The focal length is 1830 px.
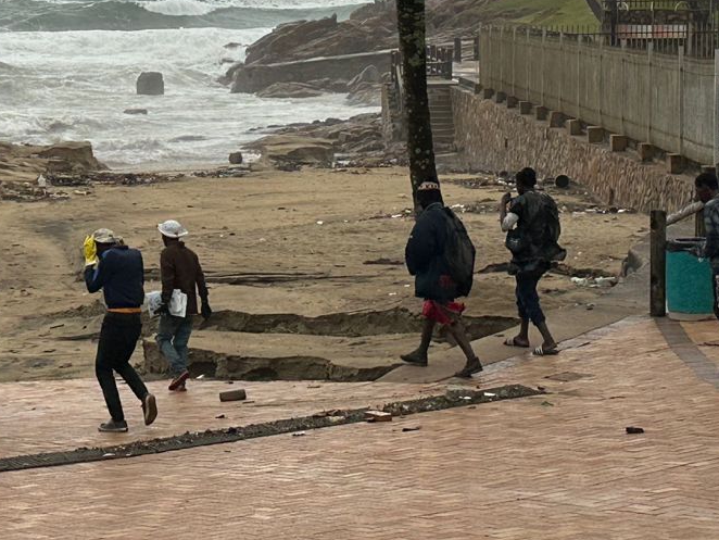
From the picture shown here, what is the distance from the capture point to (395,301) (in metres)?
18.1

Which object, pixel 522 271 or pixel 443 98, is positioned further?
pixel 443 98

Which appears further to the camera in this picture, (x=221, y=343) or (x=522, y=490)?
(x=221, y=343)

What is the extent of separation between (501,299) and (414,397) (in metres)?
4.46

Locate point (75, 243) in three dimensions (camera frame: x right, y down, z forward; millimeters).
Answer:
(-3906, -352, 25066)

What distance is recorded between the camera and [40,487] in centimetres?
1081

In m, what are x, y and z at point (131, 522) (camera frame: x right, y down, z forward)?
(-1.19, 1.32, 9.61)

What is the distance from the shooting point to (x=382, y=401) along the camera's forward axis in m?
13.7

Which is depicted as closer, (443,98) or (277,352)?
(277,352)

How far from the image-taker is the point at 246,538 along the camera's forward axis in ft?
30.0

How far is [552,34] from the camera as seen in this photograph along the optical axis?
3427 cm

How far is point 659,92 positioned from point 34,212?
10.00 m

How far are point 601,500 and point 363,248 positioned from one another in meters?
12.4

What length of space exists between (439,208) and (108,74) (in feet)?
197

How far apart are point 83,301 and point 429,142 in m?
4.64

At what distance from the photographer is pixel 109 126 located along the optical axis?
53.2 m

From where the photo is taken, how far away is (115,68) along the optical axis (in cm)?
7641

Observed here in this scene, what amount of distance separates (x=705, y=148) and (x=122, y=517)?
13.9 meters

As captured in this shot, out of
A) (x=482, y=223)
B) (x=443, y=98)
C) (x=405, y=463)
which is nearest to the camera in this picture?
(x=405, y=463)

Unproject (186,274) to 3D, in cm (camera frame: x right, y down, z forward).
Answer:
(-140, 4, 1477)

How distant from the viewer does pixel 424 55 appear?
18183 millimetres

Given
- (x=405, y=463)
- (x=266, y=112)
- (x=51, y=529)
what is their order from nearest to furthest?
(x=51, y=529) → (x=405, y=463) → (x=266, y=112)

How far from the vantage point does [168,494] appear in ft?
34.2
